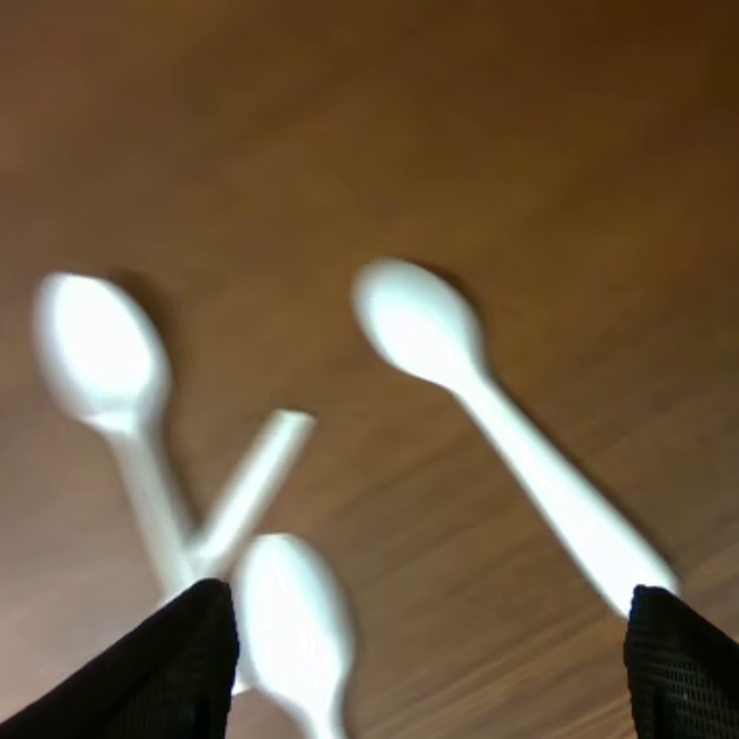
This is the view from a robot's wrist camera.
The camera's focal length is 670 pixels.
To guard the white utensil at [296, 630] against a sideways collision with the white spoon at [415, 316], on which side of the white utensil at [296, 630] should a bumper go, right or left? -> right
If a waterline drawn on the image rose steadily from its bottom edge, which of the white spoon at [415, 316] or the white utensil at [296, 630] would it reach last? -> the white spoon
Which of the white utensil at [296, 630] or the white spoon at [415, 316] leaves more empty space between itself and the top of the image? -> the white utensil
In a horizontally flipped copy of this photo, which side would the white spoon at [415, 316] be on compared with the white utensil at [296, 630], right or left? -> left
